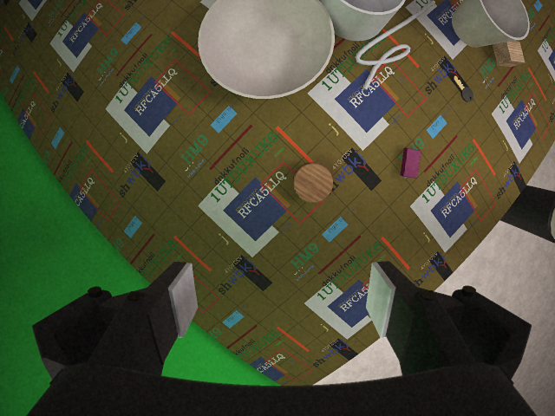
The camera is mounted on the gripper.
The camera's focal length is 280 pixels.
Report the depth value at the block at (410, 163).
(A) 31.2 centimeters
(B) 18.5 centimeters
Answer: A
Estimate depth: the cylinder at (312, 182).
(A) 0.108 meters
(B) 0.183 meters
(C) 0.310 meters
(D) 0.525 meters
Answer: C
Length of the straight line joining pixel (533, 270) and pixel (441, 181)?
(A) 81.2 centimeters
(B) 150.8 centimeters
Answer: B
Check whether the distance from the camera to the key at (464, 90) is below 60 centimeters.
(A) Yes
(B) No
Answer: A
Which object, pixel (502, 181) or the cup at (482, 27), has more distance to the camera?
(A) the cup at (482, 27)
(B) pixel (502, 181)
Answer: B
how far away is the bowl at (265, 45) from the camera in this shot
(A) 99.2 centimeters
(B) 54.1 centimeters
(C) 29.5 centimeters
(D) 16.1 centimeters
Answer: C
